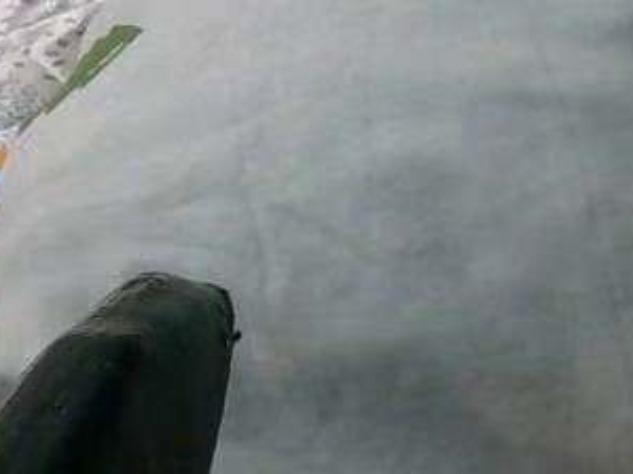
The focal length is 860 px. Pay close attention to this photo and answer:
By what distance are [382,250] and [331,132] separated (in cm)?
3.0

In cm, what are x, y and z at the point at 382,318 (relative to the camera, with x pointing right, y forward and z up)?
(1.5, 19.1, -1.8)

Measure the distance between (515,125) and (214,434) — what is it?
102 millimetres

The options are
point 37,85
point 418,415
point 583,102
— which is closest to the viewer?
point 583,102

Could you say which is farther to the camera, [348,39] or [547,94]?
[348,39]

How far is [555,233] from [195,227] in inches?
3.35

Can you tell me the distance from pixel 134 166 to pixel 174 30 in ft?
0.132

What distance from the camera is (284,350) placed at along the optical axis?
0.202 metres

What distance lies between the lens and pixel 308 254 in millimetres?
197

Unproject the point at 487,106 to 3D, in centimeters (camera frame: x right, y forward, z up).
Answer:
(3.7, 18.1, 2.8)

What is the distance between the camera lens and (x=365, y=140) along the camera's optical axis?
7.57 inches

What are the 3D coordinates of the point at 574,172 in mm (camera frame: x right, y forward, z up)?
(53, 173, 13)

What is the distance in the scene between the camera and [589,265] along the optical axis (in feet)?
0.566

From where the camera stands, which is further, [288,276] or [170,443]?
[288,276]

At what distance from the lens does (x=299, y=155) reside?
0.654ft

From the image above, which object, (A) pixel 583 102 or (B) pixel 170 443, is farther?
(A) pixel 583 102

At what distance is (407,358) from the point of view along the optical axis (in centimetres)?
19.1

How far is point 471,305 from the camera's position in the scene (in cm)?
18.3

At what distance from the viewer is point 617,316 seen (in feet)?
0.565

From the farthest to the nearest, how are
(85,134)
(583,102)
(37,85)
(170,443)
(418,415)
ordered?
(37,85) > (85,134) > (418,415) > (583,102) > (170,443)

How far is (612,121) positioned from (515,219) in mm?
28

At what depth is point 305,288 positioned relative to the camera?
197mm

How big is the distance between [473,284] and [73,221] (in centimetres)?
10.5
